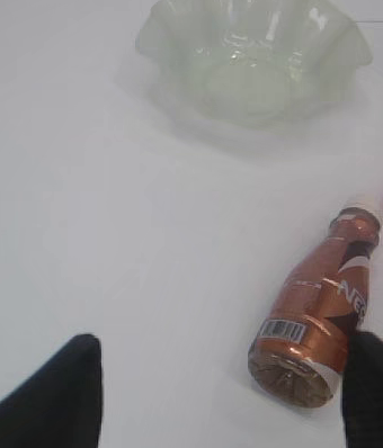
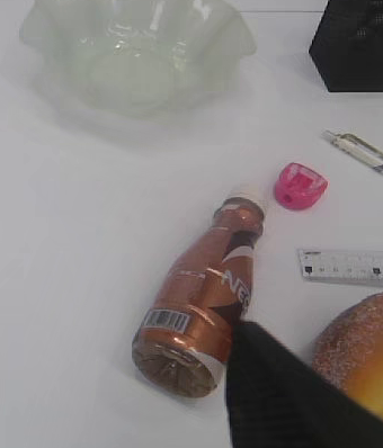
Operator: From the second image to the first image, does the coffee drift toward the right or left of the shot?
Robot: Right.
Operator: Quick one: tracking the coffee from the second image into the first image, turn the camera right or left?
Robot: Right.
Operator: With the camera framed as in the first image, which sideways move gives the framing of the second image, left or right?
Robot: Right.
